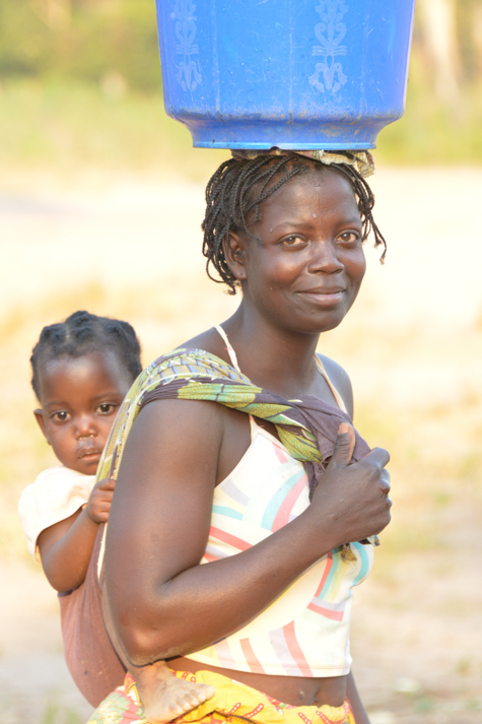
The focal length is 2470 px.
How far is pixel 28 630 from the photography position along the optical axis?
8.71m

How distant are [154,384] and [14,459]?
904 cm

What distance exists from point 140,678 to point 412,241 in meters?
20.6

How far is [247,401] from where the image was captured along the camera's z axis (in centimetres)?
323

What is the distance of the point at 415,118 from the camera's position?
41.9 meters

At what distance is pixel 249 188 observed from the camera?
344 cm

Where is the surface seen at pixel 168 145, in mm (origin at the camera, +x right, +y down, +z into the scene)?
(-1180, -3538, 40451)

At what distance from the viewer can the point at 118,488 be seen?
3197 millimetres

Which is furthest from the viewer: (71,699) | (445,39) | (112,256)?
(445,39)

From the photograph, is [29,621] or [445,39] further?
[445,39]

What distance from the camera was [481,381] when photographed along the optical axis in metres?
14.5

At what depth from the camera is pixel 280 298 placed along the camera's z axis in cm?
343

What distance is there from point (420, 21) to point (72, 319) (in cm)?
5993

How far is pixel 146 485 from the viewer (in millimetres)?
3139

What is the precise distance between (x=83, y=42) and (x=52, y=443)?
57224mm

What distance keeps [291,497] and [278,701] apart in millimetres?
279

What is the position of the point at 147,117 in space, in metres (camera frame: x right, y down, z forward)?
(-1.62, -4.23, 42.79)

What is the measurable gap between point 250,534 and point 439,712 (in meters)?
4.65

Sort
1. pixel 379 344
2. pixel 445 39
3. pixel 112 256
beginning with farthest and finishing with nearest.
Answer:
pixel 445 39 > pixel 112 256 > pixel 379 344

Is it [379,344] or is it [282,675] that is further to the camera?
[379,344]

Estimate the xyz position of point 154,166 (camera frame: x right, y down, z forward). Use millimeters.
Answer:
(-1347, -3058, 38589)

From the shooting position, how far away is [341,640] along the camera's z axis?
11.4 feet

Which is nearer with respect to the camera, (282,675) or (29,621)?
(282,675)
